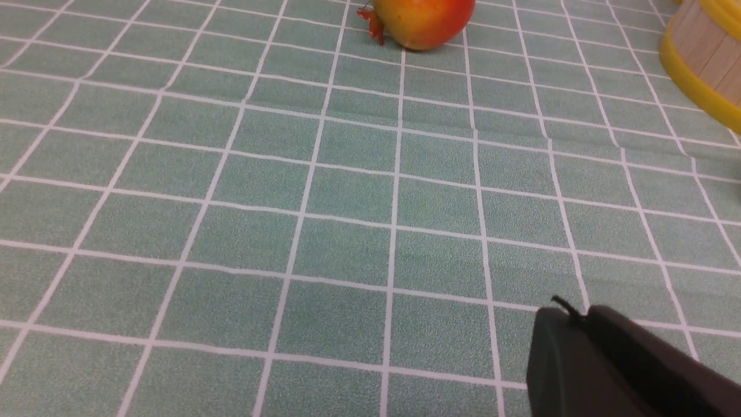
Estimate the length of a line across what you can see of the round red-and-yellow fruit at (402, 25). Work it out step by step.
True size ≈ 7.2 cm
Edge pixels: (369, 25), (465, 25)
Size in pixels = 465 - 369 = 96 px
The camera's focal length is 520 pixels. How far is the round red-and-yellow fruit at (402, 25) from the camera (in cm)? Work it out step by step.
Distance = focal length · true size / size in pixels = 520 · 7.2 / 96 = 39.0 cm
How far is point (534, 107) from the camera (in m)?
0.372
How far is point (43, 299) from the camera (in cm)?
22.0
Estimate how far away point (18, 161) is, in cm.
26.9
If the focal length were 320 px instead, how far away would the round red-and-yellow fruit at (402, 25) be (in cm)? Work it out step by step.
Distance = focal length · true size / size in pixels = 320 · 7.2 / 96 = 24.0 cm
